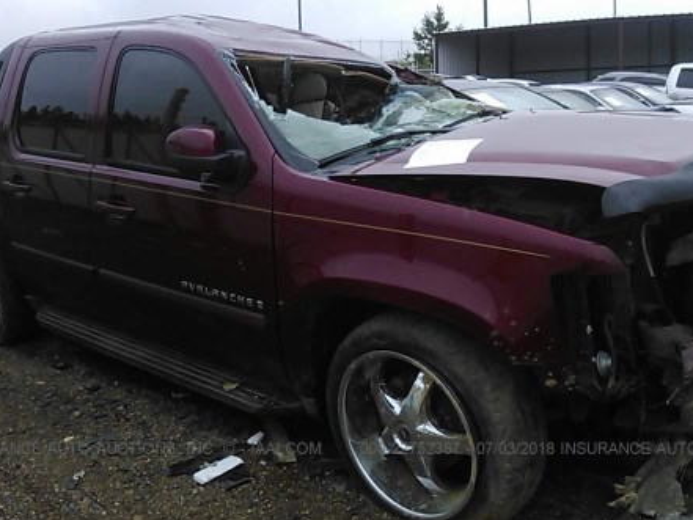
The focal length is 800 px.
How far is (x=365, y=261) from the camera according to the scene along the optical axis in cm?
279

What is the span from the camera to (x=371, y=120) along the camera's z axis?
12.0ft

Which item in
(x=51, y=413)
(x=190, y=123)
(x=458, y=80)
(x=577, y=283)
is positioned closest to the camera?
(x=577, y=283)

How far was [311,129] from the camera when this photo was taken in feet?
10.9

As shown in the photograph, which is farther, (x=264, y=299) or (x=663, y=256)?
(x=264, y=299)

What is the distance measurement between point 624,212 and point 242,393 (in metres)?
1.76

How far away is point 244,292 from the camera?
127 inches

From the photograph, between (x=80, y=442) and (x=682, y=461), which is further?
(x=80, y=442)

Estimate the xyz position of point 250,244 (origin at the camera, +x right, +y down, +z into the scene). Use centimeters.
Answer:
(-37, -6, 313)

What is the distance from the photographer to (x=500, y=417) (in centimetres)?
260

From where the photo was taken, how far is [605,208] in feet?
7.66

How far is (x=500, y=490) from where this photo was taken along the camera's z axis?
2.67 meters

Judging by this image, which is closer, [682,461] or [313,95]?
[682,461]

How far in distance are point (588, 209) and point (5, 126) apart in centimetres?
340

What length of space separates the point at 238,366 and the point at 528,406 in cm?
131

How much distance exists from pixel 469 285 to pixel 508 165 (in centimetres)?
43

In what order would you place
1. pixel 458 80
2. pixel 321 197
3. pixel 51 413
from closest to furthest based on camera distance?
pixel 321 197 → pixel 51 413 → pixel 458 80

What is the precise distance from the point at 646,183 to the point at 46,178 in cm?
298

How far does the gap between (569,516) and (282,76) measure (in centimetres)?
218

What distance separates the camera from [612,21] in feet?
102

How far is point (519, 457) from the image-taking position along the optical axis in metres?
2.62

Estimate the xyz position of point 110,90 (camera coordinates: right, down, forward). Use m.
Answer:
(-1.11, -0.80, 3.80)

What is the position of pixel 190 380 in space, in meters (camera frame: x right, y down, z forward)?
(-0.68, 0.53, 3.52)
